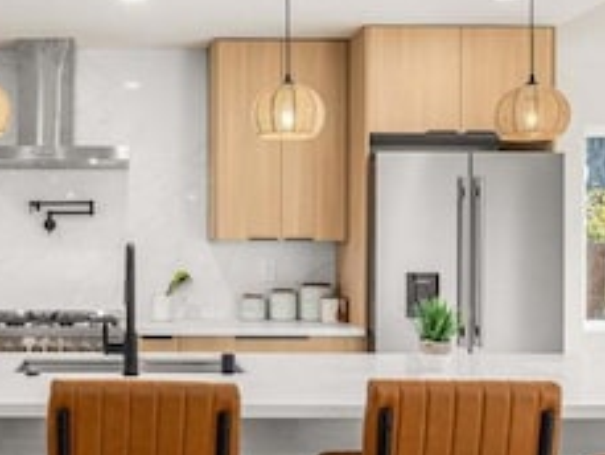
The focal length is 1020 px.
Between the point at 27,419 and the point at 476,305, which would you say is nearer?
the point at 27,419

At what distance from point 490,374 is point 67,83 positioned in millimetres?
3290

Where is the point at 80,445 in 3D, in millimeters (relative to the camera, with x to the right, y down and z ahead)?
(-476, 470, 2131)

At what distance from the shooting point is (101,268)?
226 inches

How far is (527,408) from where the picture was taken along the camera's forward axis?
7.57 feet

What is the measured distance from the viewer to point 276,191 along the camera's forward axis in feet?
18.1

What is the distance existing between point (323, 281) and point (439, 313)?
2764 mm

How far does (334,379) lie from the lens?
2.92 m

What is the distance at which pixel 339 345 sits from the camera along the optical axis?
17.1ft

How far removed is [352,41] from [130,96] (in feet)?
4.11

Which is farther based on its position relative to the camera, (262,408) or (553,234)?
(553,234)

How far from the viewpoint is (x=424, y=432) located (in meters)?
2.28

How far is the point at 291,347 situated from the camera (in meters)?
5.18

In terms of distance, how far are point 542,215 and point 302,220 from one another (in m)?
1.19

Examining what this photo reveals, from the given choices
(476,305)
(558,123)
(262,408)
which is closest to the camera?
(262,408)

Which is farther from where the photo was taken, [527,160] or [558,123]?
[527,160]

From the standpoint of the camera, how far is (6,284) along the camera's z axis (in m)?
5.63

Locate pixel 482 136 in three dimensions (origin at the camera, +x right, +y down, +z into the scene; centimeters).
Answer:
(87, -44, 539)

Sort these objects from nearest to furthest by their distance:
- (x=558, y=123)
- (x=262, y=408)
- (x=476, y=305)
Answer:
(x=262, y=408) < (x=558, y=123) < (x=476, y=305)

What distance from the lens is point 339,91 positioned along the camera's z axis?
18.5ft

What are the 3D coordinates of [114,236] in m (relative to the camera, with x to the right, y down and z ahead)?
(-1.07, 0.05, 5.75)

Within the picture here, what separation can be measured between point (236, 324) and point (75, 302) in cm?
96

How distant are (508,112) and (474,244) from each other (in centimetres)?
144
